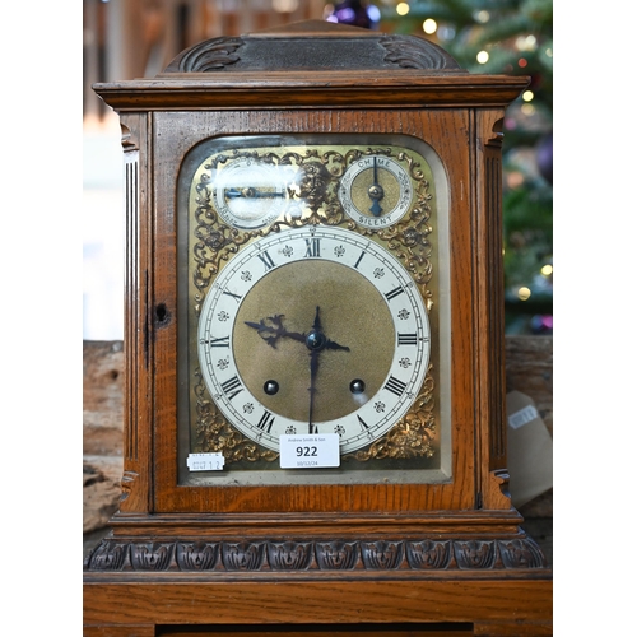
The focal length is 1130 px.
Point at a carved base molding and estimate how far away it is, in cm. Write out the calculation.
Location: (314, 556)
Edge pixels: (88, 556), (543, 556)
Span in the image = 543 − 88 = 455 px
Actual span ≈ 28.6 cm
Distance = focal length × actual span / span in the image = 1130 × 28.6 / 455 = 71.0 cm
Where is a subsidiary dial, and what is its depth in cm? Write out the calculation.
Location: (250, 193)
Edge pixels: (214, 190), (288, 195)
Span in the image = √((288 − 214)² + (195 − 190)²) = 74 px
Actual span ≈ 4.9 cm
Distance = focal length × actual span / span in the image = 1130 × 4.9 / 74 = 74.8 cm
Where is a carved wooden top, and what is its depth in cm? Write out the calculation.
Location: (311, 74)
Edge pixels: (93, 85), (525, 78)
Span in the image = √((525 − 93)² + (85 − 78)²) = 432 px
Actual span ≈ 28.2 cm
Distance = focal length × actual span / span in the image = 1130 × 28.2 / 432 = 73.8 cm
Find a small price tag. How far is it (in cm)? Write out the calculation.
Location: (308, 450)
Edge pixels: (280, 451), (338, 449)
Span in the image = √((338 − 280)² + (451 − 449)²) = 58 px
Actual span ≈ 3.7 cm
Distance = focal length × actual span / span in the image = 1130 × 3.7 / 58 = 72.1 cm
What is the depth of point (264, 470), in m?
0.737
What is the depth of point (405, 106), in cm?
73.8
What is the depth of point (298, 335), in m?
0.744
